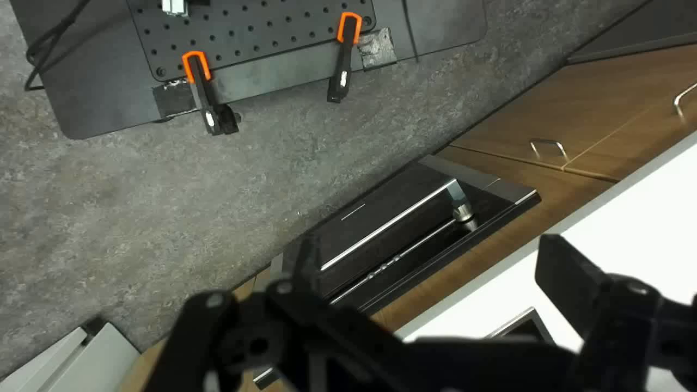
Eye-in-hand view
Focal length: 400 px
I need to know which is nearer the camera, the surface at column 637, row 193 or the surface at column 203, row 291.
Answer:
the surface at column 637, row 193
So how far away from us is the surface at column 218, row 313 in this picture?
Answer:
10 centimeters
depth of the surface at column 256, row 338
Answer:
11 centimeters
